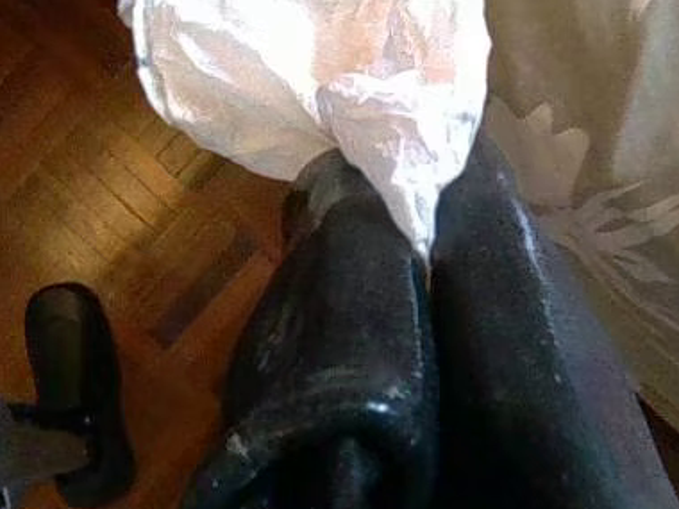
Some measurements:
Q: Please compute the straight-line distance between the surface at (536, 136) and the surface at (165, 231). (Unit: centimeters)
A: 47.0
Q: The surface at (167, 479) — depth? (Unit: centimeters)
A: 66.3
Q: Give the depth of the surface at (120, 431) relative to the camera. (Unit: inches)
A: 25.7
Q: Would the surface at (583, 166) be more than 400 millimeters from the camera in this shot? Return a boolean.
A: False
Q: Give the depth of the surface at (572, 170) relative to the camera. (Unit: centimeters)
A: 24.7
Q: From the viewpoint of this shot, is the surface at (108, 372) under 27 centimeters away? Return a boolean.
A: False
